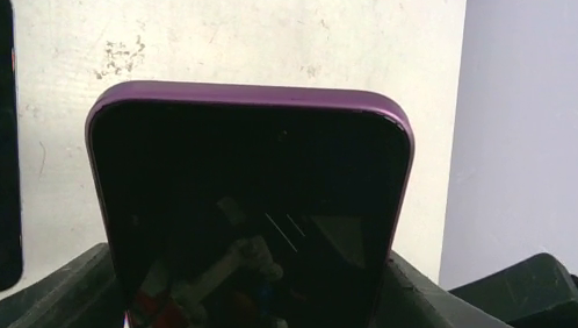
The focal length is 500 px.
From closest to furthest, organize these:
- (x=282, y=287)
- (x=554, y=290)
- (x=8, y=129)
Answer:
(x=282, y=287) < (x=554, y=290) < (x=8, y=129)

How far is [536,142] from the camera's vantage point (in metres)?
0.68

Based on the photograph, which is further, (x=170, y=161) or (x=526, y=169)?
(x=526, y=169)

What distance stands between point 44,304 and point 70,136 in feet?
0.64

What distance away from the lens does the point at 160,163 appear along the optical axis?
0.348 ft

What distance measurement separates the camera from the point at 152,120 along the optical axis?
100 millimetres

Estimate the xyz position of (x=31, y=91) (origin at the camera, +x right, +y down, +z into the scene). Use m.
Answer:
(-0.130, -0.037, 0.250)

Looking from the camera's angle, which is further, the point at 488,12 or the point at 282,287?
the point at 488,12

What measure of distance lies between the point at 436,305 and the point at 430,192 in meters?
0.57

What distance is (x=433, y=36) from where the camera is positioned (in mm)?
616

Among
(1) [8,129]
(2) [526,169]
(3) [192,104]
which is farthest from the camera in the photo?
(2) [526,169]

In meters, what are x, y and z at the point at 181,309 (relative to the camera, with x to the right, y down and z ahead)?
(-0.029, 0.040, 0.133)

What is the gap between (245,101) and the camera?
100mm

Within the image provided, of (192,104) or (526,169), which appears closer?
(192,104)

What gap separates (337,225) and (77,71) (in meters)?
0.21

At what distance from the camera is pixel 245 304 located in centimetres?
13.2

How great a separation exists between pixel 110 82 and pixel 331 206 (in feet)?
0.69

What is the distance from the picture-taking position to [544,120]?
67.6cm

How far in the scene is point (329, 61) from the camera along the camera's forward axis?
0.45 metres

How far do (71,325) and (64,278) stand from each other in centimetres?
1.4

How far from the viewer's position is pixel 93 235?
28.2cm

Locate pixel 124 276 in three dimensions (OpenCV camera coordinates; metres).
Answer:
(-0.042, 0.029, 0.124)

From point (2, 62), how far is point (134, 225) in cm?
16.2
